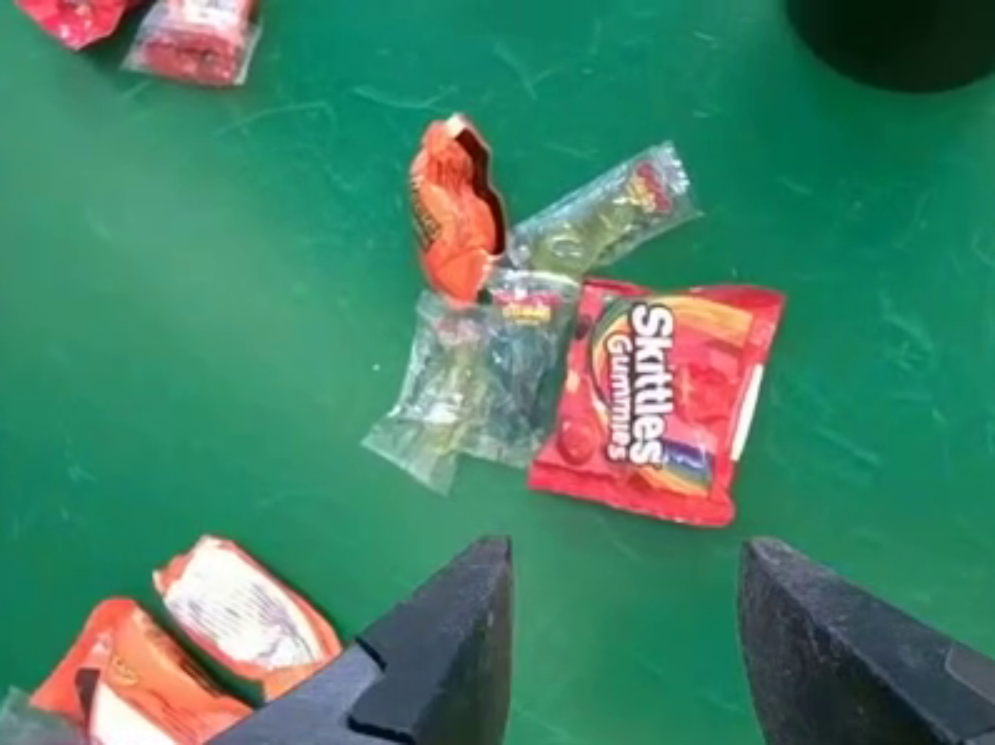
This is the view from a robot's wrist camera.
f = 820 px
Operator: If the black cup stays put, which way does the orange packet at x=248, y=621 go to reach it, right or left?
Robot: right
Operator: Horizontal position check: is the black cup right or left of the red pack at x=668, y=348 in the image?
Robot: right
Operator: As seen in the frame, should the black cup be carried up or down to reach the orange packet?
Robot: down
